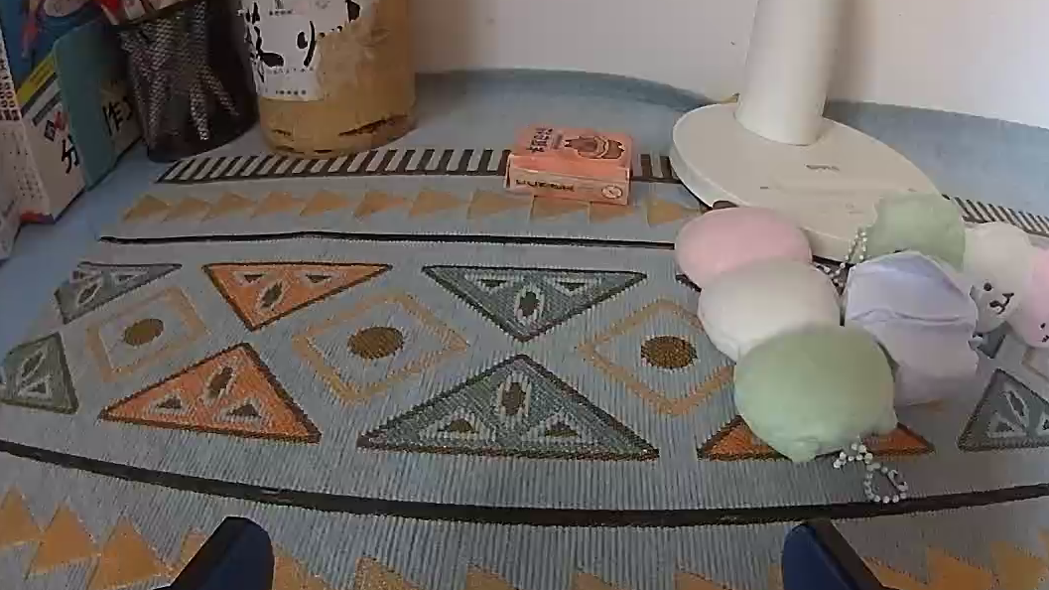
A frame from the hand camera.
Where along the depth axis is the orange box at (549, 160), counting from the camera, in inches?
10.5 in
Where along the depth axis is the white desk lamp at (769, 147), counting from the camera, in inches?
11.6 in
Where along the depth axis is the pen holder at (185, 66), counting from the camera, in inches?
11.7 in
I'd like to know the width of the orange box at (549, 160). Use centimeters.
5.5 cm
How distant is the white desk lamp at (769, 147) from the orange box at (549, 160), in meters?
0.125 m
